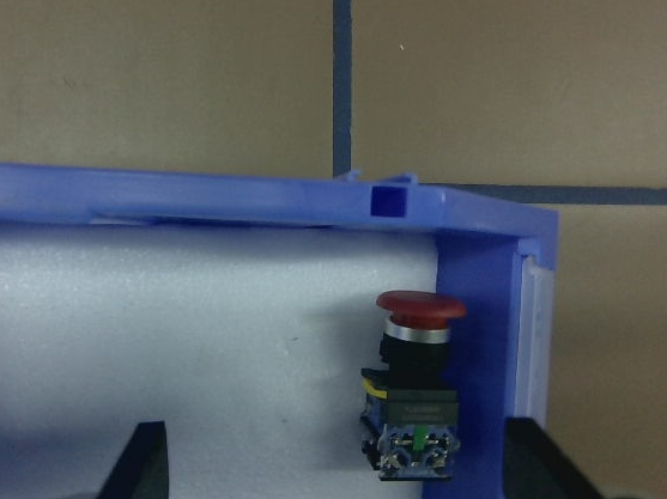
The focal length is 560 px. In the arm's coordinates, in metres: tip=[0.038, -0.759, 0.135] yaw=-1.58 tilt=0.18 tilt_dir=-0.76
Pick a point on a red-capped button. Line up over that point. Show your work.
Red-capped button: at (416, 309)
Where the gripper would land: (289, 360)
Gap right in the image ≈ 0.050 m
Gap up in the image ≈ 0.026 m
Image right, in the arm's axes = (cos(yaw), sin(yaw)) = (cos(-1.58), sin(-1.58)) = (-0.009, -1.000)
Image up, in the arm's axes = (-sin(yaw), cos(yaw)) = (1.000, -0.009)
Move = gap right × image right + gap up × image up = 0.050 × (-0.009, -1.000) + 0.026 × (1.000, -0.009) = (0.026, -0.050) m
Goal = tip + move = (0.038, -0.759) + (0.026, -0.050) = (0.064, -0.809) m
Distance to move = √(0.026² + (-0.050)²) = 0.056 m
Lined up before moving (within 0.02 m)? 0.056 ≥ 0.02, so no
